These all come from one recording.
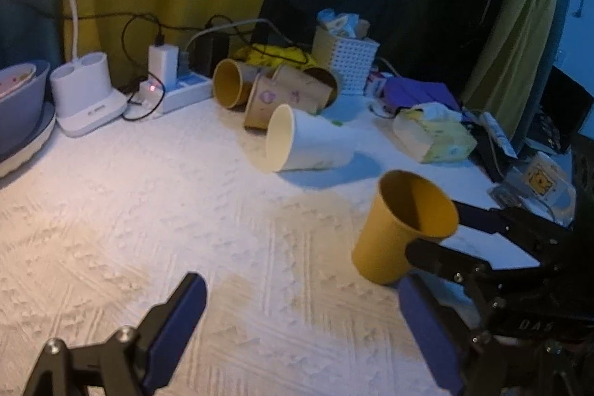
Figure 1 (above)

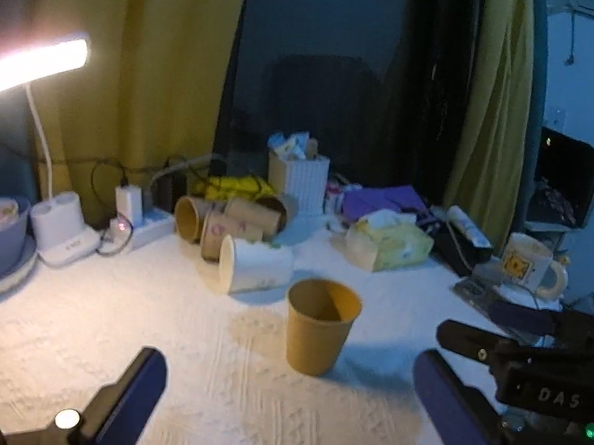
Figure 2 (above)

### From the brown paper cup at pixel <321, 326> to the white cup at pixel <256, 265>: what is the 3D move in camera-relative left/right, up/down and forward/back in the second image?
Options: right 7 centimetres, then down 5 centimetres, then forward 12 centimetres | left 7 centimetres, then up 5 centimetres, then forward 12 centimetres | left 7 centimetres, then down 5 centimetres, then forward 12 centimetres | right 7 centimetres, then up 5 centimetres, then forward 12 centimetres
left 7 centimetres, then up 5 centimetres, then forward 12 centimetres

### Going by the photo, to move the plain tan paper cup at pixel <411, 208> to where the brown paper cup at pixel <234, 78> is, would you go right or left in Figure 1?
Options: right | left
left

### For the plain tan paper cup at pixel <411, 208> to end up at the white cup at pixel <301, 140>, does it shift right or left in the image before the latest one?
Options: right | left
left

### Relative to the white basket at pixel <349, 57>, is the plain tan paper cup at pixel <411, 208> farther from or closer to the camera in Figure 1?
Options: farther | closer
closer

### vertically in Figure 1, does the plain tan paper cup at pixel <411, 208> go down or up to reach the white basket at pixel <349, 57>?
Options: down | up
up

